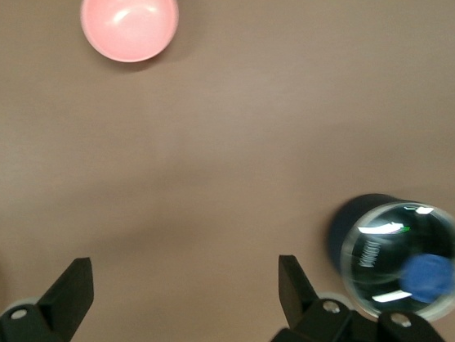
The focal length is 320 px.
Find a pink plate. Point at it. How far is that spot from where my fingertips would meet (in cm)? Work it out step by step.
Where the fingertips would meet: pixel (186, 262), depth ≈ 16.4 cm
Pink plate: pixel (129, 6), depth ≈ 49.6 cm
Ahead = object depth − fingertip depth = 49.6 − 16.4 = 33.2 cm
Right of the fingertips ≈ -11.2 cm
Down from the fingertips ≈ -28.1 cm
Straight-line distance = √(ahead² + right² + down²) = √(33.2² + (-11.2)² + (-28.1)²) = 44.9 cm
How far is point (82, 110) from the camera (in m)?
0.517
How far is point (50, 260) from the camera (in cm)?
52.5
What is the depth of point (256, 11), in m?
0.506
